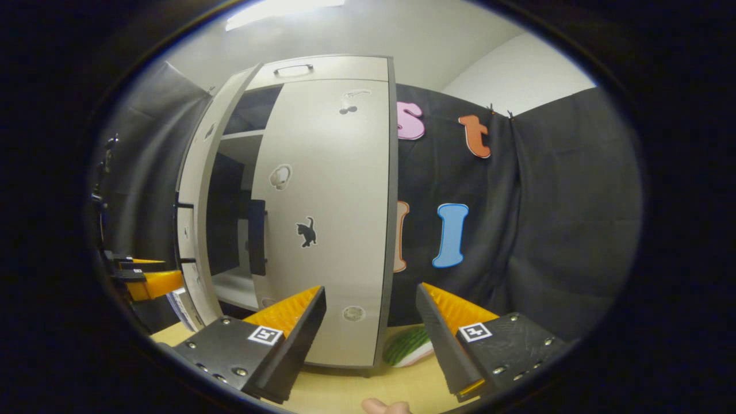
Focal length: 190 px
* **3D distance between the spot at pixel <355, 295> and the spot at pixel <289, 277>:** 12.7 cm.
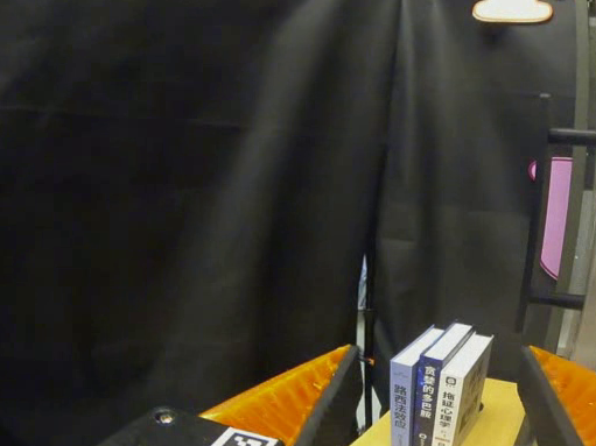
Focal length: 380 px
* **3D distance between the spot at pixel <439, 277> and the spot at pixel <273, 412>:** 77.6 cm.
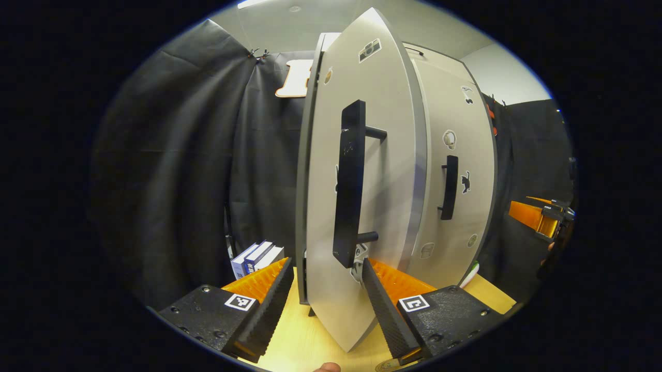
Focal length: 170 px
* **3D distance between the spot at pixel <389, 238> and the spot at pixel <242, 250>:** 80.2 cm.
